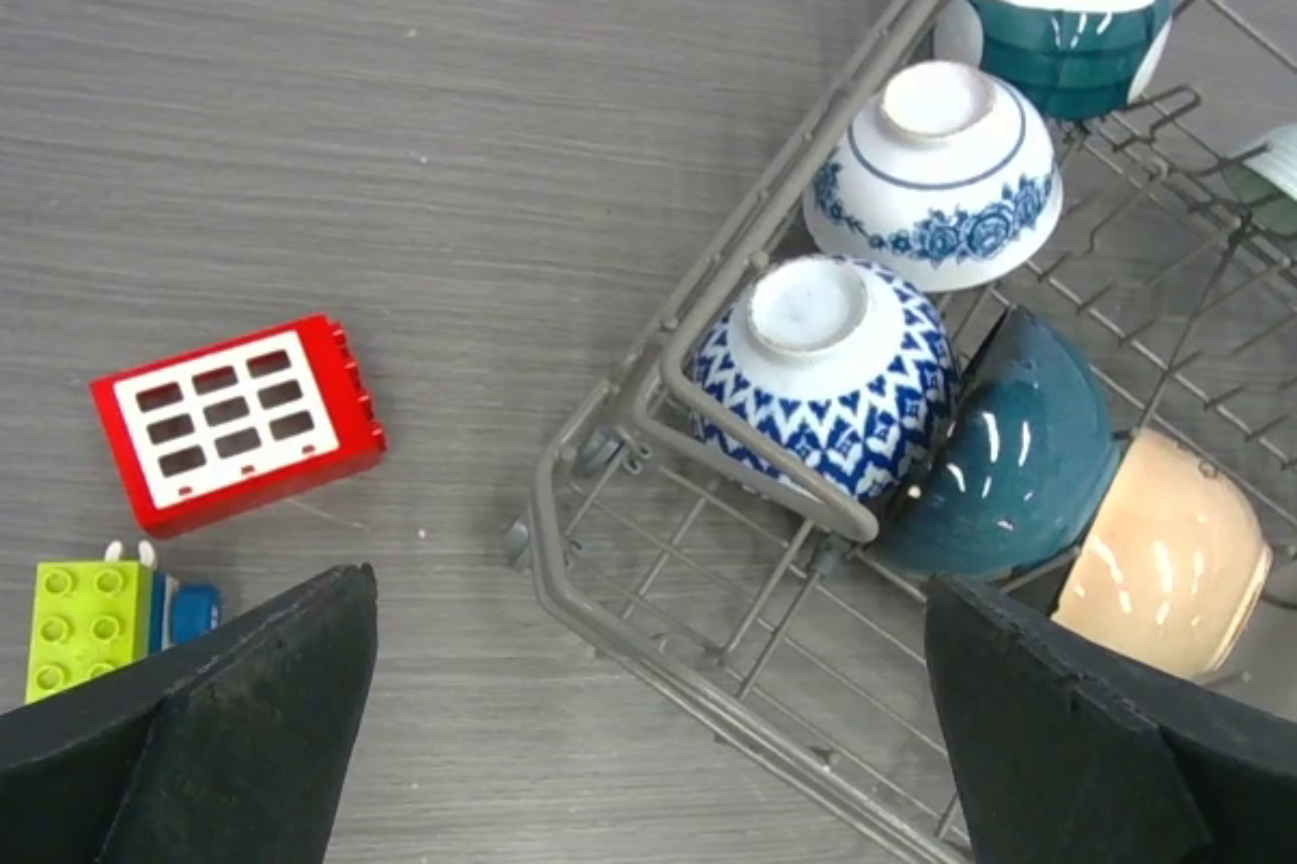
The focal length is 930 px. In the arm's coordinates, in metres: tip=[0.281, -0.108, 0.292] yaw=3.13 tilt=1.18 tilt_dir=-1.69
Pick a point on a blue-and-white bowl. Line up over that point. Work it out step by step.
Blue-and-white bowl: pixel (933, 201)
Going straight down, the gripper lands at: (495, 697)
Error right in the picture ≈ 0.161 m
Error up in the picture ≈ 0.199 m
Picture right, in the arm's axes = (cos(yaw), sin(yaw)) = (cos(3.13), sin(3.13)) = (-1.000, 0.012)
Picture up, in the arm's axes = (-sin(yaw), cos(yaw)) = (-0.012, -1.000)
Move = error right · picture right + error up · picture up = 0.161 · (-1.000, 0.012) + 0.199 · (-0.012, -1.000) = (-0.163, -0.197) m
Goal = tip + move = (0.281, -0.108) + (-0.163, -0.197) = (0.118, -0.305) m
Distance to move = √((-0.163)² + (-0.197)²) = 0.256 m
Already lined up (within 0.02 m)? 0.256 ≥ 0.02, so no
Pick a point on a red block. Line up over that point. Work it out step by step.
Red block: pixel (242, 423)
Going straight down, the gripper lands at: (495, 697)
Error right in the picture ≈ -0.111 m
Error up in the picture ≈ 0.105 m
Picture right, in the arm's axes = (cos(yaw), sin(yaw)) = (cos(3.13), sin(3.13)) = (-1.000, 0.012)
Picture up, in the arm's axes = (-sin(yaw), cos(yaw)) = (-0.012, -1.000)
Move = error right · picture right + error up · picture up = -0.111 · (-1.000, 0.012) + 0.105 · (-0.012, -1.000) = (0.110, -0.106) m
Goal = tip + move = (0.281, -0.108) + (0.110, -0.106) = (0.391, -0.214) m
Distance to move = √(0.110² + (-0.106)²) = 0.153 m
Already lined up (within 0.02 m)? 0.153 ≥ 0.02, so no
